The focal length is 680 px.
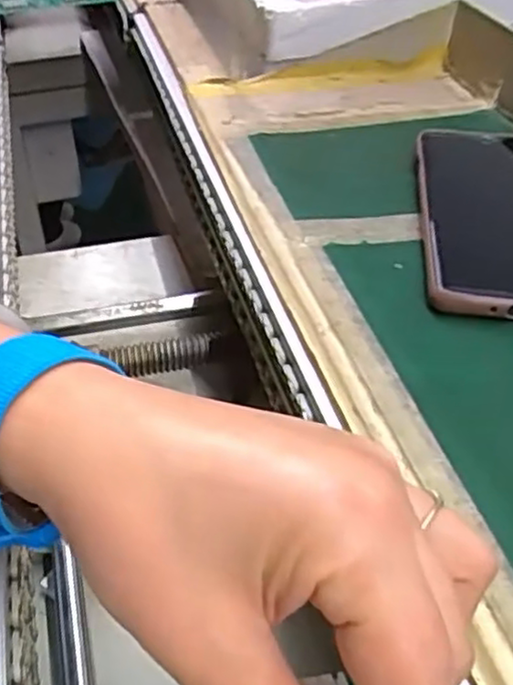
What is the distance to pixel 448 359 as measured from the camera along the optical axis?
31.0 cm

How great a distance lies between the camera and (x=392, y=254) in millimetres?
358

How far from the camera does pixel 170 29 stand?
0.616 meters

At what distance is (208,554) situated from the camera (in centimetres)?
14.3

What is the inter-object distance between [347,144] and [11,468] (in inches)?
13.58

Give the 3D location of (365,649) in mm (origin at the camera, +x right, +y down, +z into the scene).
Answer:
(22, 64, 140)

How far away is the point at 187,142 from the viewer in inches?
18.83

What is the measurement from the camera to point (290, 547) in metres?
0.141

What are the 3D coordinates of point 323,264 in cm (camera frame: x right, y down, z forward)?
(2.9, -3.5, 34.4)

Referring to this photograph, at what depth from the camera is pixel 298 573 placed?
0.142 m

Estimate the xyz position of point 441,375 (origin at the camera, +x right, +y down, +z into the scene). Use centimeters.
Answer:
(7.5, 1.6, 30.4)

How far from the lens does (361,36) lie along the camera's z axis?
537 millimetres

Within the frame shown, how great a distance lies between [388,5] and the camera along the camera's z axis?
0.540 meters

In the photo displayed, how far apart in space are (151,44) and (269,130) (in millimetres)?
208
